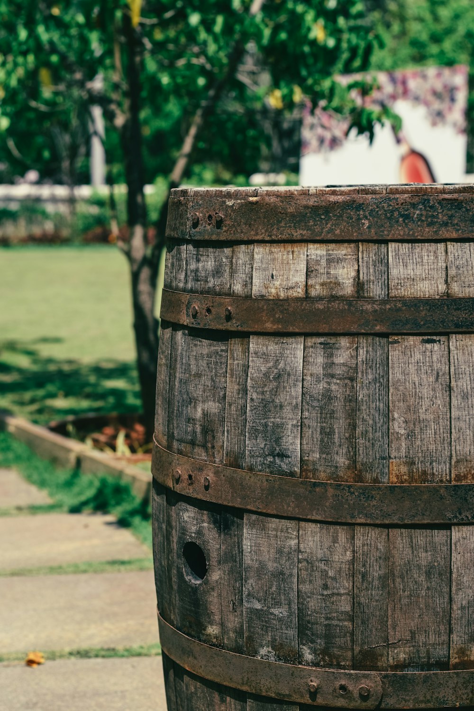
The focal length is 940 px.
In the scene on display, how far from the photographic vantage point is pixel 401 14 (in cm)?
4141

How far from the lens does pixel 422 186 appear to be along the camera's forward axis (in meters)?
2.23

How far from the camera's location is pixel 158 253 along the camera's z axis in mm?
6438

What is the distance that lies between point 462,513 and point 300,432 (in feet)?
1.39

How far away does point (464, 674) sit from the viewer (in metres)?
2.24

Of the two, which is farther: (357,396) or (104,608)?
(104,608)

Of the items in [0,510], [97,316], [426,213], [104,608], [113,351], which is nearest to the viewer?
[426,213]

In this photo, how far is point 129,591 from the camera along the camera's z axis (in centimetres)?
438

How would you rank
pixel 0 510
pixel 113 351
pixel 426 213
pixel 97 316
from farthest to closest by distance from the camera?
pixel 97 316
pixel 113 351
pixel 0 510
pixel 426 213

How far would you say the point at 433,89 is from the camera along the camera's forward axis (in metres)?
14.7

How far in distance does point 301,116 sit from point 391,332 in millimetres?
8948

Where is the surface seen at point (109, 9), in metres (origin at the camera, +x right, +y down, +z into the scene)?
(-0.71, -1.92, 5.25)

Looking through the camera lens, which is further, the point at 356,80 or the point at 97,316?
the point at 97,316

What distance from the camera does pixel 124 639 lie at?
12.8 feet

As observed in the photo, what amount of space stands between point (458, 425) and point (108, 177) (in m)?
4.79

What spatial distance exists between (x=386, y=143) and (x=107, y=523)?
11.5m

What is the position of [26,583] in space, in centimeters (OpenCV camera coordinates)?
(-100, 108, 447)

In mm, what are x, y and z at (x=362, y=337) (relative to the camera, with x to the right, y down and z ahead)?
(294, -42, 2209)

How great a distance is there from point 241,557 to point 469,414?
2.18 feet

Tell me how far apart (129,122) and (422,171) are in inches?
359

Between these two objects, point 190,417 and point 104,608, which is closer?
point 190,417

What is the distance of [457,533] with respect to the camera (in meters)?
2.22

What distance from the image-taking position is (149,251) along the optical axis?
6.64 metres
